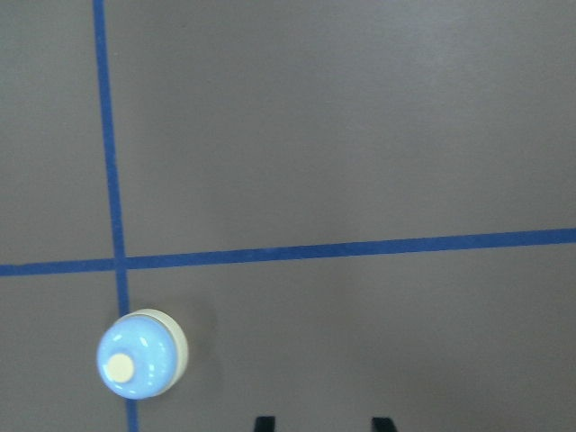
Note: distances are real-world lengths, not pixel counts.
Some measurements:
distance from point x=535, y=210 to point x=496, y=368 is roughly 11.5 centimeters
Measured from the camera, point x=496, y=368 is 29.2 centimeters away.
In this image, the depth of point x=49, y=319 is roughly 35.2 centimeters.
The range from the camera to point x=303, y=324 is 31.5 centimeters.
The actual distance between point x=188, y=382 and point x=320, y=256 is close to 14.6 centimeters.
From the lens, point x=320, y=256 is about 31.4 centimeters away.
